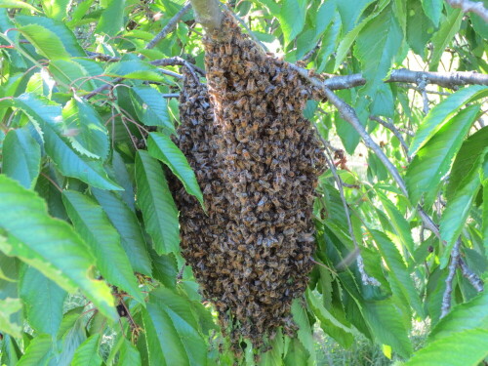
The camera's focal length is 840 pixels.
**Question:** Can the hand, opened 22 centimetres, get around the cluster of bees at x=249, y=184? Write 1 for yes and 0 for no.
**Answer:** 1

**Question:** Please, the length of the green leaf at x=101, y=241, in centimetres?
**Answer:** 12.5

**Question:** Could you tell me how long the shaded leaf at x=61, y=143 is in the real world, in centimetres?
**Answer:** 11.9

**Question:** Kindly provide the distance between the cluster of bees at x=249, y=184 and the tree branch at x=381, y=156. Use centimetres.
**Answer:** 14.9

**Question:** Determine the length of the cluster of bees at x=249, y=184. Use centimetres.
**Answer:** 37.8

